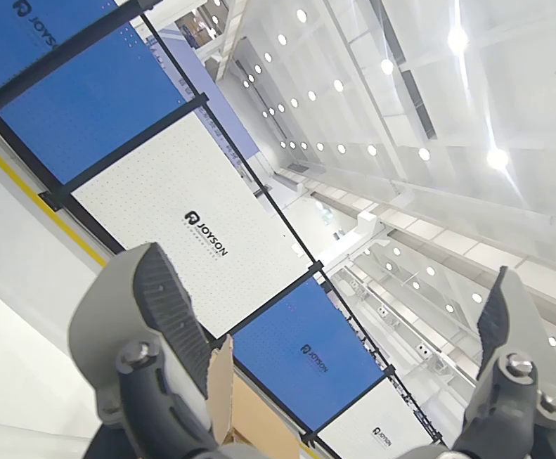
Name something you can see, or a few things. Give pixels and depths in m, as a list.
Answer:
- ceiling (542, 58): 6.943 m

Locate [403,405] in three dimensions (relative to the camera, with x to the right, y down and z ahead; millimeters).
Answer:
(1367, 1960, 3413)

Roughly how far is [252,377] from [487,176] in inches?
396.21

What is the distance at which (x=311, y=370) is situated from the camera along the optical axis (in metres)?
3.065

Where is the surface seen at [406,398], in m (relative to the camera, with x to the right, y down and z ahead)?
(1.401, 1.874, 3.402)

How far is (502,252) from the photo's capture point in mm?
9778

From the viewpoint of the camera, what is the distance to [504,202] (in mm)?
9672

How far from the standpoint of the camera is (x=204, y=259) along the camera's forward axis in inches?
102.59

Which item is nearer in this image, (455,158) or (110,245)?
(110,245)

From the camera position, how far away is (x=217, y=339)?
9.110 feet

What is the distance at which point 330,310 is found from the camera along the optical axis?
2.962 meters

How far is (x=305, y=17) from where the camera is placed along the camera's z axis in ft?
43.191

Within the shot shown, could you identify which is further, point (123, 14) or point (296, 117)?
point (296, 117)

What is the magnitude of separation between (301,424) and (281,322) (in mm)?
1165

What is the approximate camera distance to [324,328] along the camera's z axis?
299.3cm

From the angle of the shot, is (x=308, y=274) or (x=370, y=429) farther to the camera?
(x=370, y=429)

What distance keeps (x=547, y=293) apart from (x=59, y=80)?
34.119ft

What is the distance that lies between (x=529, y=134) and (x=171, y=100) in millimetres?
9441
